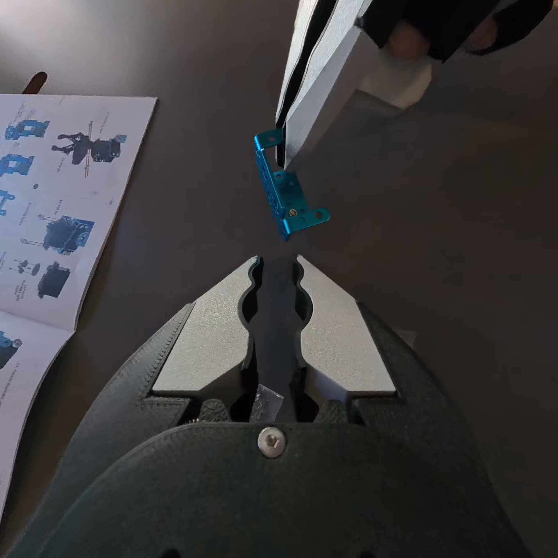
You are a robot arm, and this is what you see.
Who's closer to the camera, the point at [263, 135] or the point at [79, 169]?
the point at [263, 135]
Find the depth of the point at [394, 336].
approximately 80 mm
I'd like the distance from the camera to the point at [353, 49].
approximately 89 mm
Estimate the distance that separates the point at [263, 135] and the point at [79, 169].
approximately 188 mm
What's the camera's distance to the point at [84, 340]?
approximately 173 mm
Tell me the distance between the point at [84, 340] and the point at [353, 49].
approximately 233 mm
